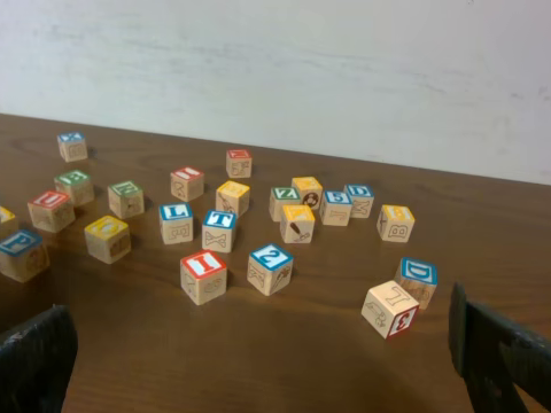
TCP lateral offset to the cube at (392, 305) (cm) ... right: 10
approach-axis distance from the jaw tips to the cube at (392, 305) (cm) ... 17
